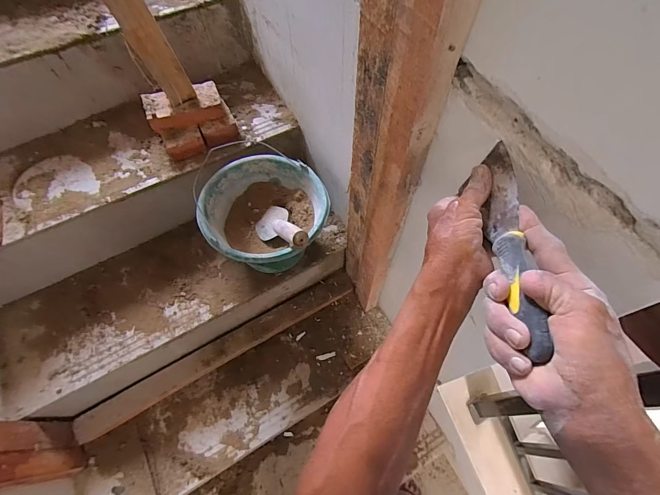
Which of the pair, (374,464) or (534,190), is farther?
(534,190)

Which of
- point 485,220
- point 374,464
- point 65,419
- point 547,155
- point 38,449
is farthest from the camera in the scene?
point 65,419

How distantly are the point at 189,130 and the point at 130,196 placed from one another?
19.2cm

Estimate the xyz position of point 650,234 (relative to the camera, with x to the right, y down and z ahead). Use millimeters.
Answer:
(237, -10, 243)

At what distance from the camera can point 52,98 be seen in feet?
2.46

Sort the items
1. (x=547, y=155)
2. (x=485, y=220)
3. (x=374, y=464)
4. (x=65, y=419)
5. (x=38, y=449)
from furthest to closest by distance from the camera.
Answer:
(x=65, y=419)
(x=38, y=449)
(x=485, y=220)
(x=547, y=155)
(x=374, y=464)

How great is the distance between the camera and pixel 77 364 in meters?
0.70

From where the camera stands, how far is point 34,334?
28.37 inches

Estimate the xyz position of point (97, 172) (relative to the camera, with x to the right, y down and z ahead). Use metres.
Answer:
(-0.513, -0.166, 0.723)

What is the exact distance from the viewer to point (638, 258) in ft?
0.84

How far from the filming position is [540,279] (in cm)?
23.7

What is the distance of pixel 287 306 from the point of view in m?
0.89

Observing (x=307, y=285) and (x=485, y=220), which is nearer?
(x=485, y=220)

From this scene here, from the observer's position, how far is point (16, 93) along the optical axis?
72.2 centimetres

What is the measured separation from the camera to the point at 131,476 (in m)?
0.74

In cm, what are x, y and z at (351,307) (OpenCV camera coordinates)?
(6.1, 17.0, 93.3)

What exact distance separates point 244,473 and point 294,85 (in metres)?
0.98

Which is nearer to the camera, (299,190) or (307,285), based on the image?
(299,190)

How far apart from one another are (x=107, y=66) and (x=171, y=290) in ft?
1.73

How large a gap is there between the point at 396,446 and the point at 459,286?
5.61 inches

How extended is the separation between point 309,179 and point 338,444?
56.3 cm

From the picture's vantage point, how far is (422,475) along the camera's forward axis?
40.69 inches

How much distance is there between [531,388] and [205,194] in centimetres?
65.0
